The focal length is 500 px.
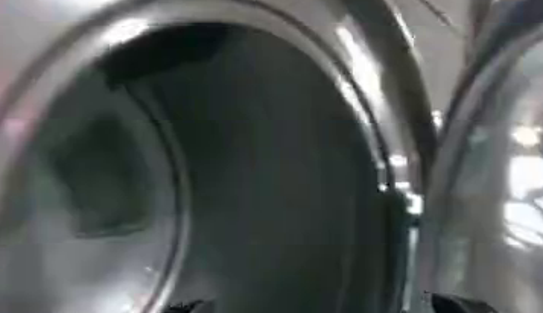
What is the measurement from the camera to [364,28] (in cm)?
52.6

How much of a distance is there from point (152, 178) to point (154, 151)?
6.2 cm

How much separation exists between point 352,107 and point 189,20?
0.214 meters

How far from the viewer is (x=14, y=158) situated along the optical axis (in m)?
0.304

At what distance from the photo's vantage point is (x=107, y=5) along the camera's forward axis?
0.337 meters

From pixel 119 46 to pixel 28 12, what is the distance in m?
0.060

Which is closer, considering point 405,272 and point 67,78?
point 67,78

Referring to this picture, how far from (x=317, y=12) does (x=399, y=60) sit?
115 millimetres

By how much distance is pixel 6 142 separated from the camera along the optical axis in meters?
0.299

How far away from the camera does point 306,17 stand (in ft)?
1.570

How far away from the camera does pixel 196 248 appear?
3.461 ft

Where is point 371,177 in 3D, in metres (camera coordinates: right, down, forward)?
(0.119, 0.024, 0.585)

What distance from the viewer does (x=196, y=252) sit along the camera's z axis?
105.2 centimetres

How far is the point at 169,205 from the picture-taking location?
1097 millimetres

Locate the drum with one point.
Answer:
(213, 178)

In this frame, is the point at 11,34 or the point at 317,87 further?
the point at 317,87

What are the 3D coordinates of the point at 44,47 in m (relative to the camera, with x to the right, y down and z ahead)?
(-0.135, -0.065, 0.311)

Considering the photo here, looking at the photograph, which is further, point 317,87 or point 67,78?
point 317,87
